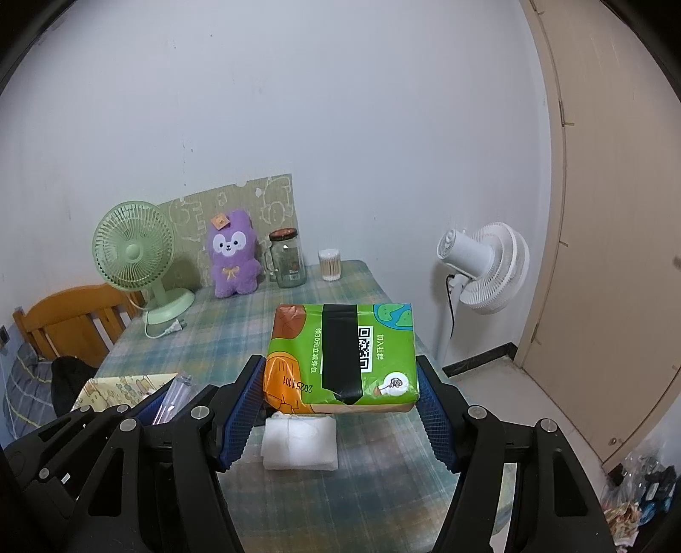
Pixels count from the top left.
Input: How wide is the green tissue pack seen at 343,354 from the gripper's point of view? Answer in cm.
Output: Maybe 6.7 centimetres.
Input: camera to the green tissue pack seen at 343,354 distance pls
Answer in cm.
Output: It's roughly 11.6 centimetres from the lens.
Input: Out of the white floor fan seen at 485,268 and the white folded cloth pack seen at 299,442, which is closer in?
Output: Should be the white folded cloth pack.
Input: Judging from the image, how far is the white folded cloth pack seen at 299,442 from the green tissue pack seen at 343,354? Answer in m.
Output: About 0.216 metres apart.
